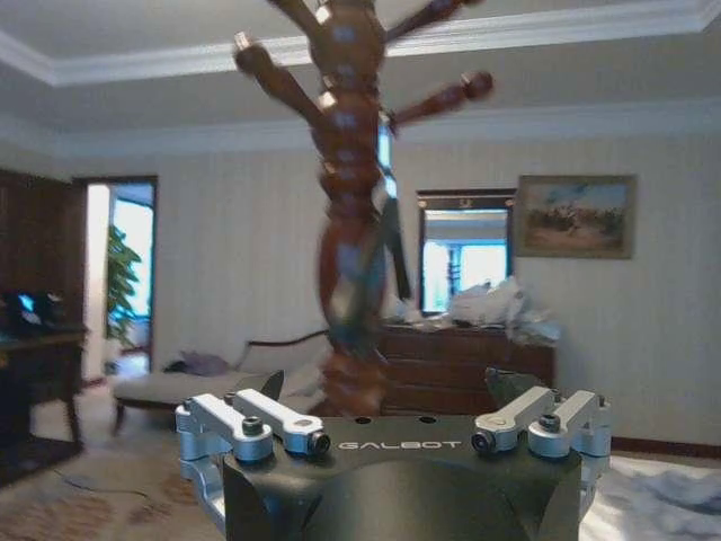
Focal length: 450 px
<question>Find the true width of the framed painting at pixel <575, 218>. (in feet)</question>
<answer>about 2.7 ft</answer>
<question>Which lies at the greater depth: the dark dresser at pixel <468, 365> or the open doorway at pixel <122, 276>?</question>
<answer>the open doorway</answer>
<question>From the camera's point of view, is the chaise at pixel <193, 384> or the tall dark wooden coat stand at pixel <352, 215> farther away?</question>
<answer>the chaise</answer>
